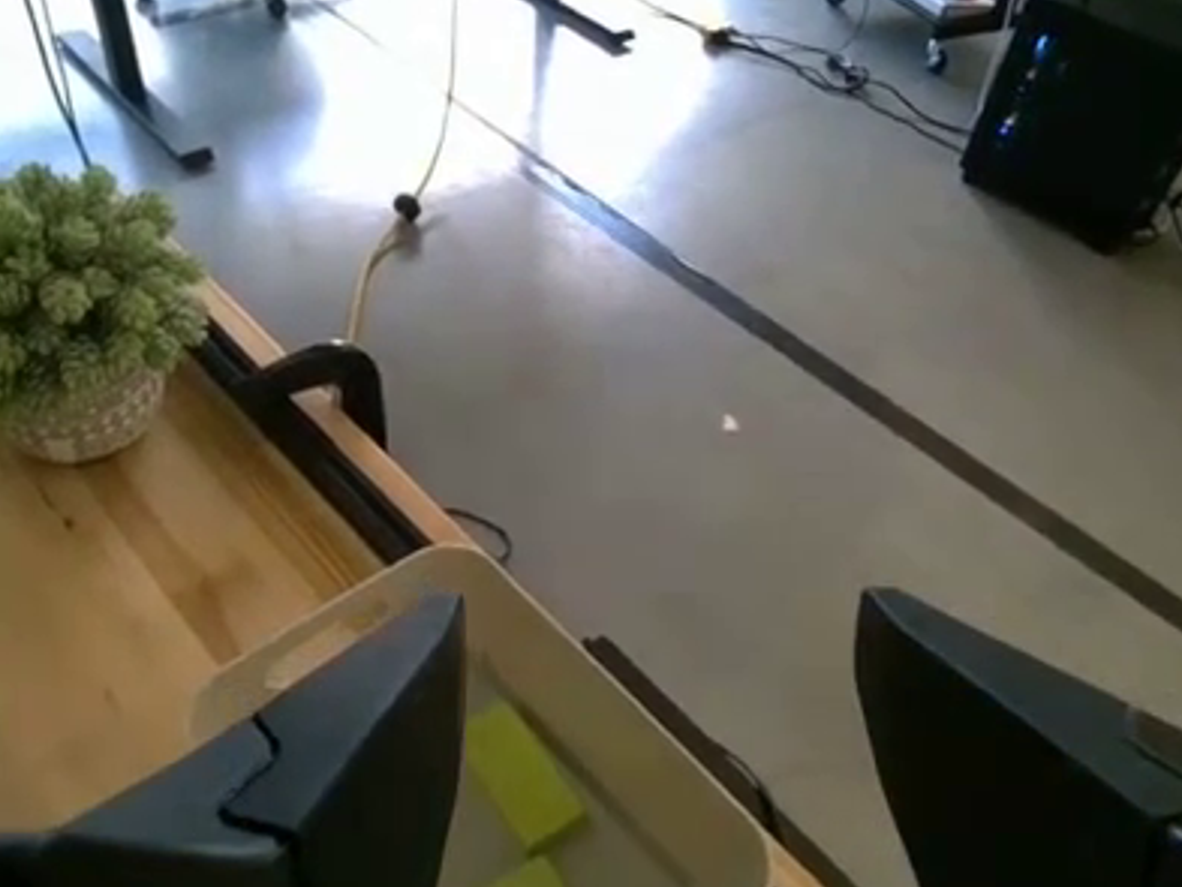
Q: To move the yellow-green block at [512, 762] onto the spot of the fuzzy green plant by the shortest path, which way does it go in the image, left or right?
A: Left
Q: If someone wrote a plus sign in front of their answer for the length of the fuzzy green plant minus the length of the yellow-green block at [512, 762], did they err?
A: No
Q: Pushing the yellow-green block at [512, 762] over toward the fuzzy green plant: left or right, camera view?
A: Left
